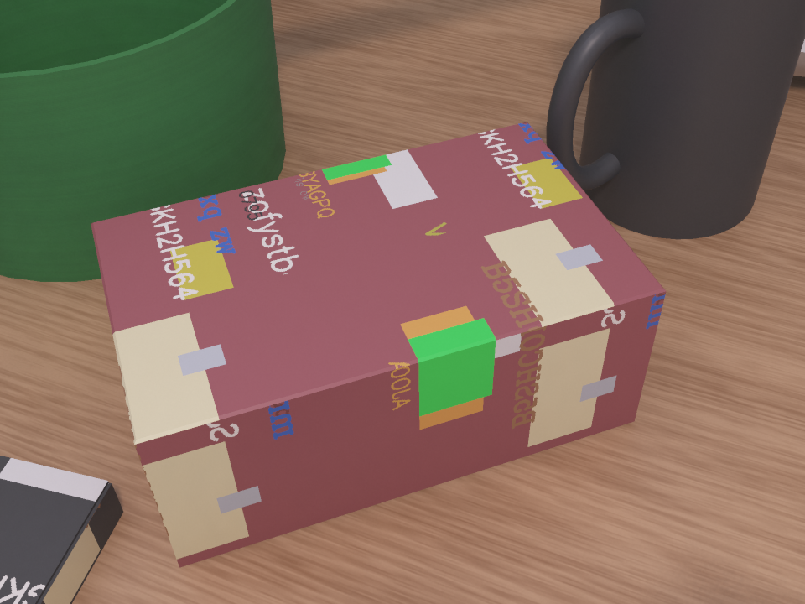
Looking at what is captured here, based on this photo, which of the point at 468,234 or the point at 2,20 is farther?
the point at 2,20

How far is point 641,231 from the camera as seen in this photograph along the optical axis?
391mm

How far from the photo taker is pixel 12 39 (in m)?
0.459

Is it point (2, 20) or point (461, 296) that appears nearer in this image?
point (461, 296)

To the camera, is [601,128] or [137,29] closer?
[601,128]

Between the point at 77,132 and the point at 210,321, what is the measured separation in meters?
0.106

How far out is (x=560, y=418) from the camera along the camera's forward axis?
0.304m

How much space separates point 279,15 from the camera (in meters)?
0.533

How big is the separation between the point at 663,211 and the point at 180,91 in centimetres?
19.5

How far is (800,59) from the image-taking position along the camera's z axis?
0.431 metres

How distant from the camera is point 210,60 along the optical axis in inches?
13.57

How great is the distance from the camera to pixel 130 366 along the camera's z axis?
0.260 m

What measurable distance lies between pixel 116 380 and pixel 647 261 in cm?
21.2

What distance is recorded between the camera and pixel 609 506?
29.9 cm

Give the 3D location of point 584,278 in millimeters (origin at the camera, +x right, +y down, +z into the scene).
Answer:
(55, -7, 281)

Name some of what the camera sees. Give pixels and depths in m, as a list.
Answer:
- mug (677,109): 0.348 m

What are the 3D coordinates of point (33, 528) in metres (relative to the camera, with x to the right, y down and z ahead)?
(-0.109, 0.067, 0.278)

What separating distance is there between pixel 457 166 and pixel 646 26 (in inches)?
3.39
